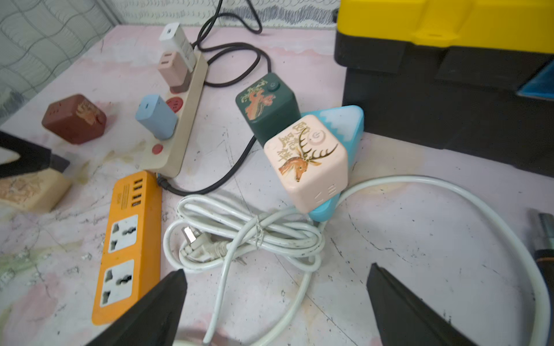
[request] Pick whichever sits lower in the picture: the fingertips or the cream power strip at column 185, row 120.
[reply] In the picture, the fingertips appear lower than the cream power strip at column 185, row 120.
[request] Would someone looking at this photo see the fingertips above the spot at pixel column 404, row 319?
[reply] Yes.
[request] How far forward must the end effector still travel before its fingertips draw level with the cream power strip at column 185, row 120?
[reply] About 25.5 cm along the axis.
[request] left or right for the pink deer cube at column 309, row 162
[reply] I'm going with right.
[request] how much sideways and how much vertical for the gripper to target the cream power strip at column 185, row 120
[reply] Slide 14.8 cm left and 1.3 cm up.
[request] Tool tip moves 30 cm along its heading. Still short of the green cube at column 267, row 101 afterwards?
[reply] no
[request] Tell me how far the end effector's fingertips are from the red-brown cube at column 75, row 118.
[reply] That's about 42.6 cm.
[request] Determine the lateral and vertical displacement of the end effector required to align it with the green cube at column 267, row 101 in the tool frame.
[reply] Shift 0.9 cm left and 5.7 cm up.
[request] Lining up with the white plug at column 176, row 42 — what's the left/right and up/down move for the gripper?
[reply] That's 15.8 cm left and 11.9 cm up.
